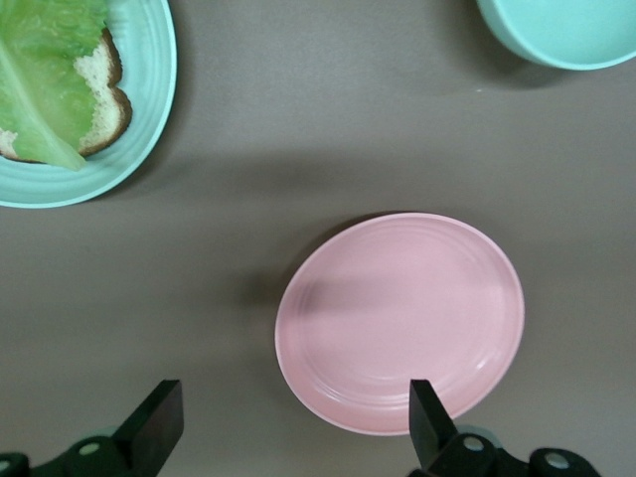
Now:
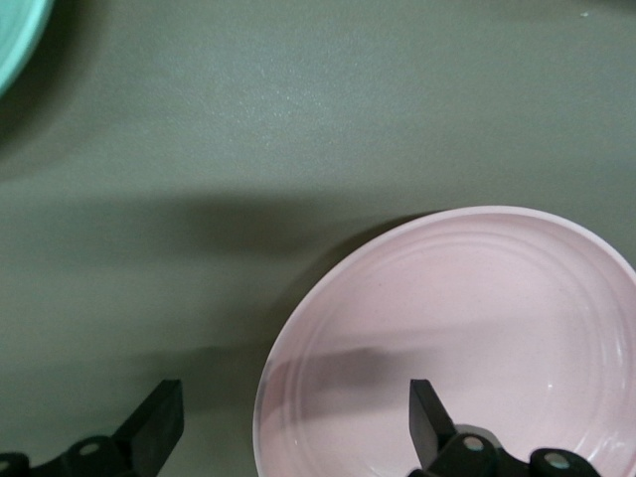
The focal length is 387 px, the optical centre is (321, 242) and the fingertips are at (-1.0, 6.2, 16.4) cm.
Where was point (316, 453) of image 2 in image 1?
[310, 343]
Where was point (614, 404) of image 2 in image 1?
[498, 332]
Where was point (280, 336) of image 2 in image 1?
[300, 269]
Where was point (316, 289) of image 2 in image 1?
[325, 245]
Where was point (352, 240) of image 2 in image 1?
[343, 224]
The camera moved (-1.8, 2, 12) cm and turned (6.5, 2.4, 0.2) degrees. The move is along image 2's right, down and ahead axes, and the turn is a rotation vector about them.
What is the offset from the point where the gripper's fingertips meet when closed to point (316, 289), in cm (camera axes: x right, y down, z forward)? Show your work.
In image 1: (325, 245)
Lens distortion: small
With the camera's turn undone = (325, 245) rotated by (-6.5, -2.4, -0.2) degrees = (309, 289)
Disparity in x = 309 - 316 = -7 px, too small to triangulate
Depth: about 15.7 cm
Right of the camera = (x - centre x) * depth / focal length = (316 - 321) * 15.7 / 387 = -0.2 cm
Down from the camera = (y - centre y) * depth / focal length = (289 - 242) * 15.7 / 387 = 1.9 cm
From the fingertips = (right, down, depth) - fingertips = (-0.2, 1.9, 15.7) - (-1.0, 6.2, 16.4) = (0.8, -4.3, -0.7) cm
Between the fingers? no
